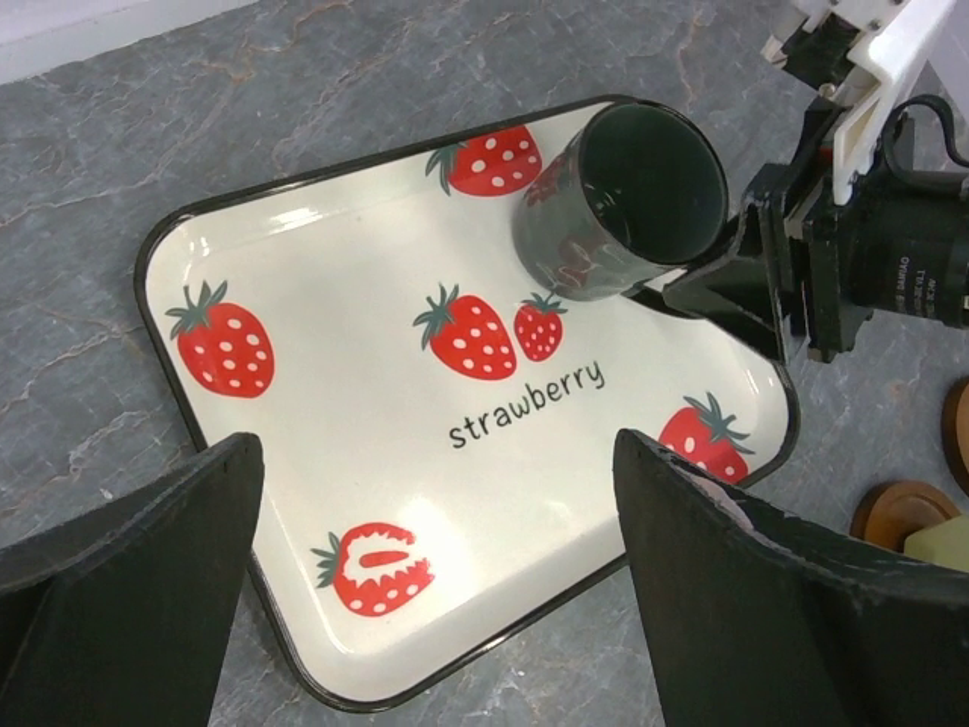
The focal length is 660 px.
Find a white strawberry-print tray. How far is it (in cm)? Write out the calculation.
Pixel: (367, 455)
Opposite edges: (320, 173), (580, 586)
Size in the image = sqrt((580 - 320)**2 + (586 - 173)**2) = 488 px
Actual size ~ 26.9 cm
Distance = focal length * actual size / size in the image = 660 * 26.9 / 488 = 36.4 cm
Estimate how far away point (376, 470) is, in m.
0.34
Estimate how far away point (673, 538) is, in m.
0.11
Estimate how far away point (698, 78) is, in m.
0.48
